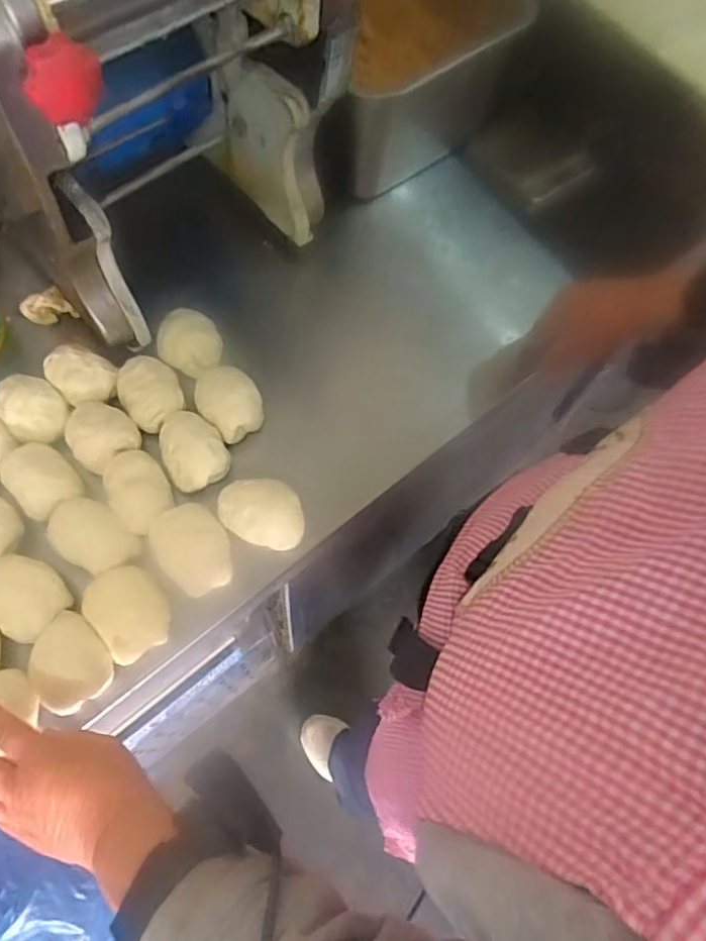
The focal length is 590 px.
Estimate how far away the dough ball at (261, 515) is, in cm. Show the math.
Edges: (217, 514), (304, 514)
True span: about 7.8 cm
Span in the image = 304 - 217 = 87 px
Depth = focal length * true span / span in the image = 590 * 7.8 / 87 = 52.9 cm
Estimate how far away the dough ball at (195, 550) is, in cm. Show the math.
Edges: (168, 510), (217, 589)
True span: about 8.2 cm
Span in the image = sqrt((217 - 168)^2 + (589 - 510)^2) = 93 px
Depth = focal length * true span / span in the image = 590 * 8.2 / 93 = 52.0 cm
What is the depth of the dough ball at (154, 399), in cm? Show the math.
Edges: (126, 360), (175, 412)
True span: about 6.9 cm
Span in the image = sqrt((175 - 126)^2 + (412 - 360)^2) = 71 px
Depth = focal length * true span / span in the image = 590 * 6.9 / 71 = 57.3 cm
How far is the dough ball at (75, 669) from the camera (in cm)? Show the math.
Edges: (45, 626), (98, 696)
True span: about 7.0 cm
Span in the image = sqrt((98 - 45)^2 + (696 - 626)^2) = 88 px
Depth = focal length * true span / span in the image = 590 * 7.0 / 88 = 46.9 cm
